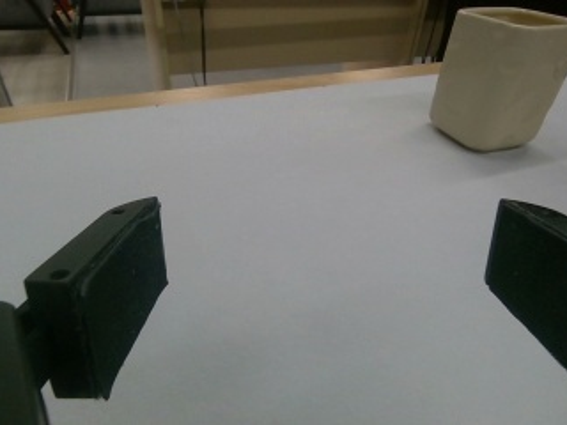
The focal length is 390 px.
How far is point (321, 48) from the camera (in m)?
1.75
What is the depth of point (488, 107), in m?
0.33
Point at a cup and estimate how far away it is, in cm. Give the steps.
Location: (505, 75)
Opposite edges: (444, 60), (556, 93)
Span in pixels = √((556 − 444)² + (93 − 60)²) = 117 px
Actual span ≈ 9.8 cm
Distance = focal length × actual span / span in pixels = 390 × 9.8 / 117 = 32.7 cm
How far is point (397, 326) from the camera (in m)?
0.20
